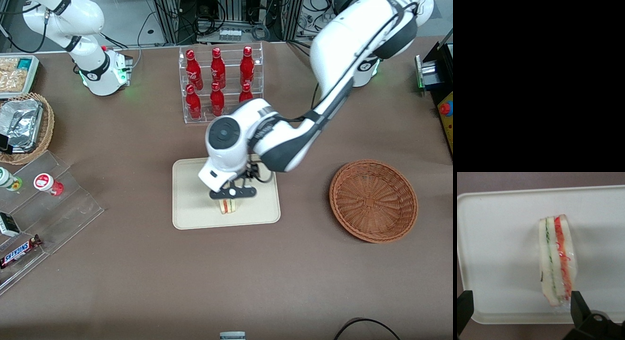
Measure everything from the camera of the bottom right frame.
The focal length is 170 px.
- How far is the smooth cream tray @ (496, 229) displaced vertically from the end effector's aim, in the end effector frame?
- up by 4.7cm
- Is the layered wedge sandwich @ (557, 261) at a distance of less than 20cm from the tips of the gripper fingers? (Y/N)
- Y
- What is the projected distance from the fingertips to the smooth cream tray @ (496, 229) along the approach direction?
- around 15.5cm
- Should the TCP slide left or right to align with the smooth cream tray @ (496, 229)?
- left
